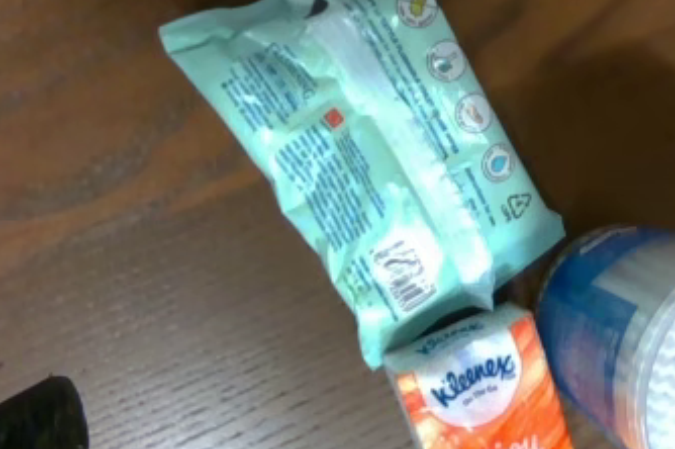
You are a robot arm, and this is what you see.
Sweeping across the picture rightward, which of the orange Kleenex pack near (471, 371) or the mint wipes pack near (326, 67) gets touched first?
the mint wipes pack

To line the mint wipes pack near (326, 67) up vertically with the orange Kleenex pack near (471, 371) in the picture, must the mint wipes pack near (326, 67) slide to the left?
no

